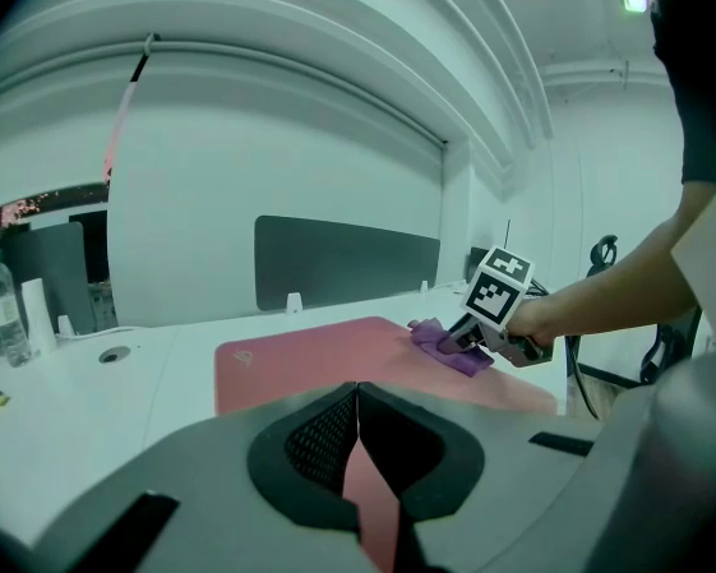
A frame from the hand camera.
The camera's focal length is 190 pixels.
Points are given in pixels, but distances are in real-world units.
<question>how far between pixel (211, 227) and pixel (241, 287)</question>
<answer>~23.6 centimeters</answer>
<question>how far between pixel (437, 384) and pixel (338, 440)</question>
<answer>~22.5 centimeters</answer>
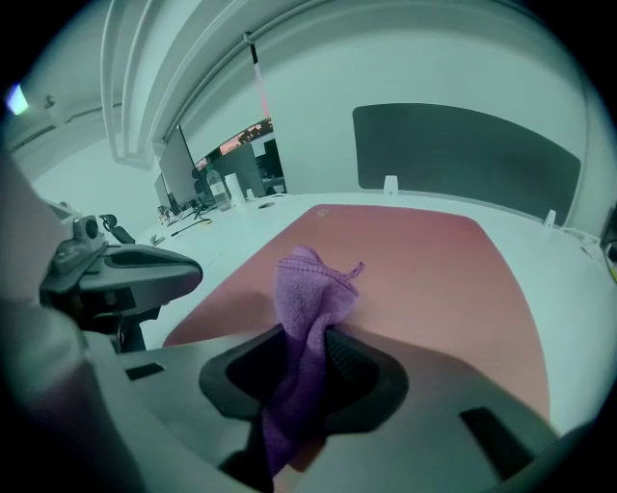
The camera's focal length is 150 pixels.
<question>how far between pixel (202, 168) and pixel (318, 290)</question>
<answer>~98.9 centimeters</answer>
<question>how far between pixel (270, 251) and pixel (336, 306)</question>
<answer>~16.7 centimeters</answer>
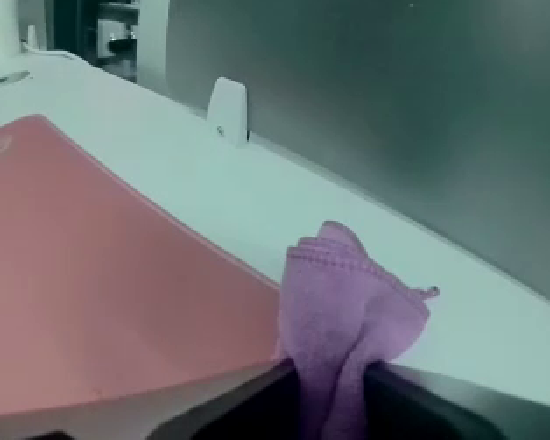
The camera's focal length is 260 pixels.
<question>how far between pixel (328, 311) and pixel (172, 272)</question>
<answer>~9.3 centimeters</answer>
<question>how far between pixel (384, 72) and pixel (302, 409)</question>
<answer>~19.9 centimeters</answer>
